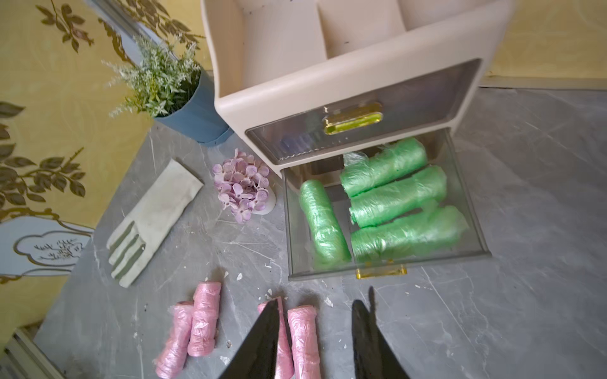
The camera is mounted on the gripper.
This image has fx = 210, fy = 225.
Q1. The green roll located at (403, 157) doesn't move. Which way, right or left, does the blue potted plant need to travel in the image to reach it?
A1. Right

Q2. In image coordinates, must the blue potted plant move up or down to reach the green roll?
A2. Down

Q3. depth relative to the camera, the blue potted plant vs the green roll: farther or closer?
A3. Farther

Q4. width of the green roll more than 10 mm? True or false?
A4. True

